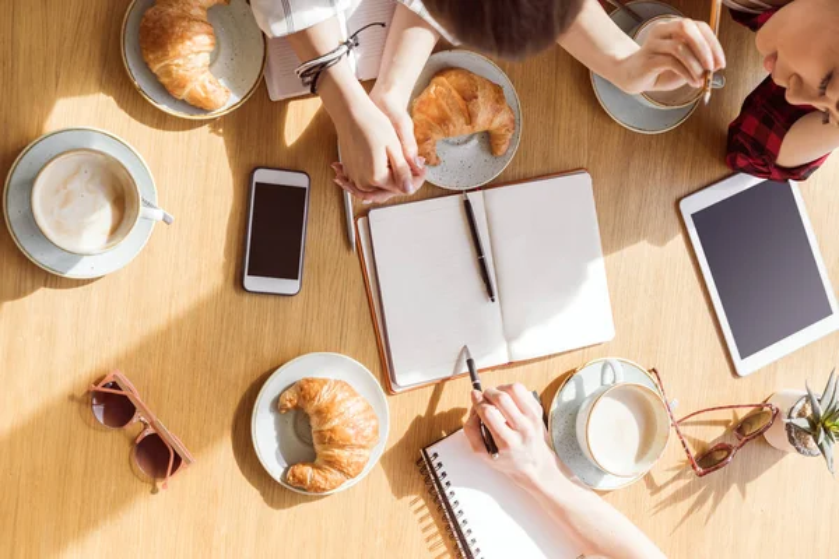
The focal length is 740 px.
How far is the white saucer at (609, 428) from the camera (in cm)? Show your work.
Edges: (609, 358), (609, 491)
Actual size across the view ≈ 21.7 cm
Apparent size = 491 - 358 = 133 px
Depth = focal length × actual size / apparent size = 740 × 21.7 / 133 = 120.7 cm
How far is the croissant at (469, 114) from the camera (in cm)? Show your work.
Edges: (411, 116), (514, 116)
Actual size across the view ≈ 15.4 cm
Apparent size = 514 - 411 = 103 px
Depth = focal length × actual size / apparent size = 740 × 15.4 / 103 = 110.6 cm
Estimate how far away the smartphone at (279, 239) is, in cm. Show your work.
Edges: (281, 169), (270, 294)
Actual size across the view ≈ 19.0 cm
Apparent size = √((281 - 270)² + (294 - 169)²) = 125 px
Depth = focal length × actual size / apparent size = 740 × 19.0 / 125 = 112.5 cm
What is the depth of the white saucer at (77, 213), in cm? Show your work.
Edges: (3, 217), (171, 218)
Actual size across the view ≈ 23.2 cm
Apparent size = √((171 - 3)² + (218 - 217)²) = 168 px
Depth = focal length × actual size / apparent size = 740 × 23.2 / 168 = 102.2 cm
